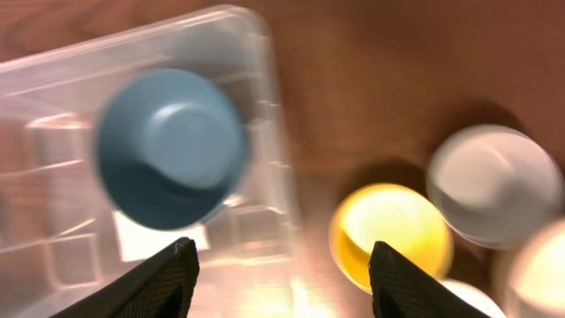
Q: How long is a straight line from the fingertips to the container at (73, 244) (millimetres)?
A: 434 millimetres
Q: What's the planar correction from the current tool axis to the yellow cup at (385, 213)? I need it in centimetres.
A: Right: 12.7 centimetres, down: 13.5 centimetres
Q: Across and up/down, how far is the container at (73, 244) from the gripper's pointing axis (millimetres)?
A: Left: 294 millimetres, down: 207 millimetres
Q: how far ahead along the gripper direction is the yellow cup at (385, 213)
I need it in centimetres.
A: 21.8 centimetres
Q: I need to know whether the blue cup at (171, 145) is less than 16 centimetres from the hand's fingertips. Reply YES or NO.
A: NO
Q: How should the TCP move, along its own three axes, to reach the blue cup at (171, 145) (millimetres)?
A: Left: 137 millimetres, down: 63 millimetres, forward: 259 millimetres
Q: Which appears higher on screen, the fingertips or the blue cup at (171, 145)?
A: The blue cup at (171, 145)
